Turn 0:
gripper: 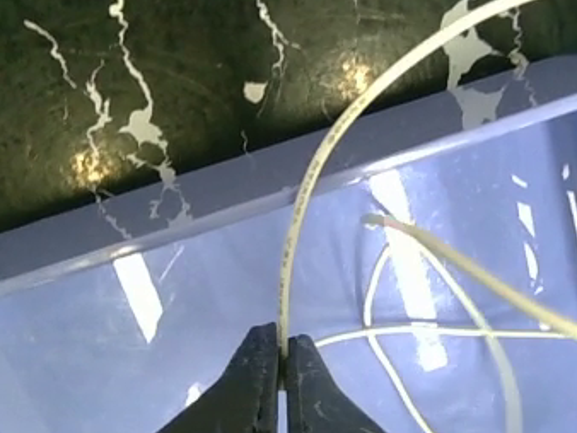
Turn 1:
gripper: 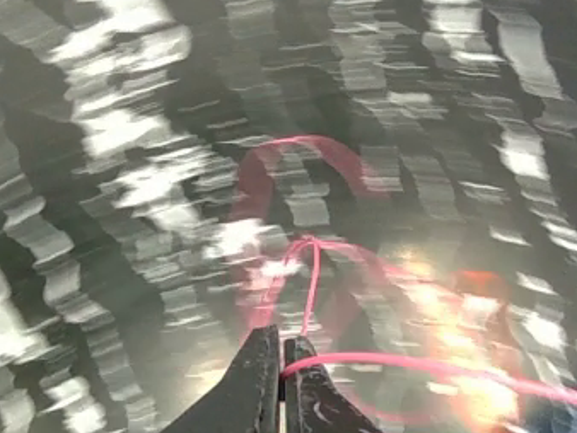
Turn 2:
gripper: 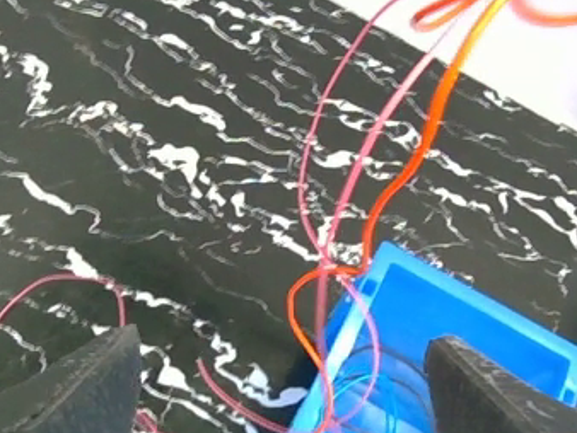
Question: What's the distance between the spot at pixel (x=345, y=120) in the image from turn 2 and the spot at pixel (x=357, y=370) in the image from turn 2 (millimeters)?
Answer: 242 mm

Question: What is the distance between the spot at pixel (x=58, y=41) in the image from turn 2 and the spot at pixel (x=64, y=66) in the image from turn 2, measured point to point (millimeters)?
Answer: 29 mm

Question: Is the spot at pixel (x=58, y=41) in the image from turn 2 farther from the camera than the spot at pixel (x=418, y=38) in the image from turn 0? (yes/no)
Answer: yes

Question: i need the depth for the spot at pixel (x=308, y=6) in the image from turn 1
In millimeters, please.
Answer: 402 mm

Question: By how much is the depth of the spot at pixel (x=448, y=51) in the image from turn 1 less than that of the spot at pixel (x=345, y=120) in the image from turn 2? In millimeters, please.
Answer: 200 mm

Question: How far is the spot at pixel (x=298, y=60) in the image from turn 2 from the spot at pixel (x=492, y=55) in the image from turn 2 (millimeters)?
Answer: 208 mm

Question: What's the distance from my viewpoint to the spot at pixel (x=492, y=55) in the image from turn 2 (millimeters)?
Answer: 696 mm

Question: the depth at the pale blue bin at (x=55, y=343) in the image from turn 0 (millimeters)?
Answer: 183 mm

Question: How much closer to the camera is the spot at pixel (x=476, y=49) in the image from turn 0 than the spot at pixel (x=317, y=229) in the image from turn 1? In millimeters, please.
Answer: 200 mm

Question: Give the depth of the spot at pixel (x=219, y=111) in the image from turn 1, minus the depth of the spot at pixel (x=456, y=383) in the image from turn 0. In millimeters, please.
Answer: 183 mm

